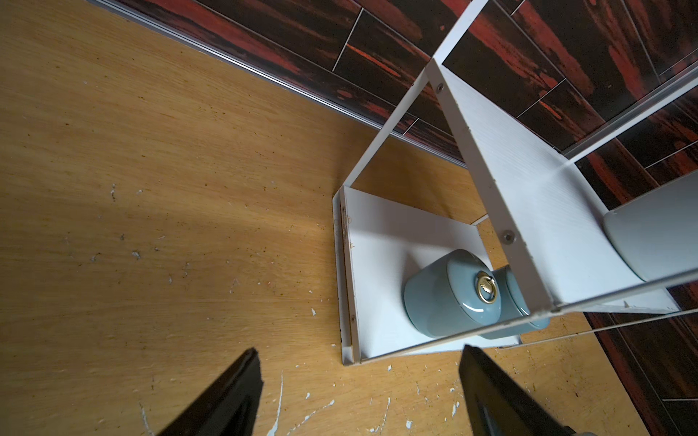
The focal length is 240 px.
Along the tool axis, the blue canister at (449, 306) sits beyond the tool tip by 110 mm.
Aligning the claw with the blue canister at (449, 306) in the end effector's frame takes 87 mm to the right and 84 mm down.
